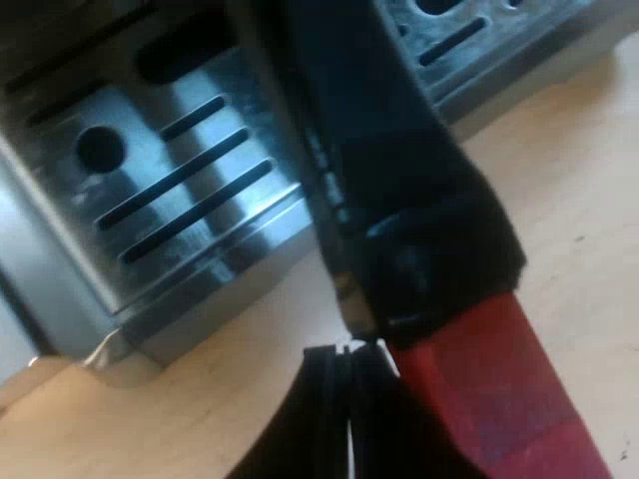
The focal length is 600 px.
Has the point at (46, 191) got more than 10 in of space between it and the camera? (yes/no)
No.
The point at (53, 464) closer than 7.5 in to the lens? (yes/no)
No.
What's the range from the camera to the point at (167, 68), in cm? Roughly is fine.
~23 cm.
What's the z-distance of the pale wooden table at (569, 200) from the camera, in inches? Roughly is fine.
~12 in.
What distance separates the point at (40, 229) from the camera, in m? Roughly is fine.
~0.22 m.
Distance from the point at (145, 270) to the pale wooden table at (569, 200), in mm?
~214 mm.
